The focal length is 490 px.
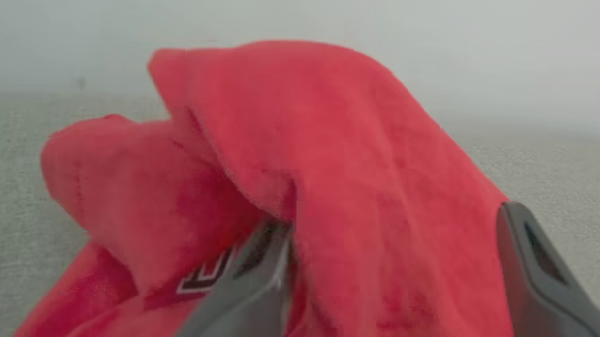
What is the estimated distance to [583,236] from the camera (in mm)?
267

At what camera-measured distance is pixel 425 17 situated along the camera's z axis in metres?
0.42

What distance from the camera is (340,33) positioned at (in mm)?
423

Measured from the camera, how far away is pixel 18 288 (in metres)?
0.18

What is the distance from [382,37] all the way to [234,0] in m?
0.13

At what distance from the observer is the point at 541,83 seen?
49.8 cm

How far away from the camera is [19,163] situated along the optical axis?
9.06 inches

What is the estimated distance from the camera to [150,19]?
0.39 meters

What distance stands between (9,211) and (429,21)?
347mm

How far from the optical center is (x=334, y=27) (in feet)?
1.37

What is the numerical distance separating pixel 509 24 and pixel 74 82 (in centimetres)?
37.6

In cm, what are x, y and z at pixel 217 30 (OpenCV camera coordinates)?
(-6.3, -10.8, 40.5)

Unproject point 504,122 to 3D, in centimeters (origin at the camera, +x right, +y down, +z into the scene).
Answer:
(23.3, -5.4, 52.9)
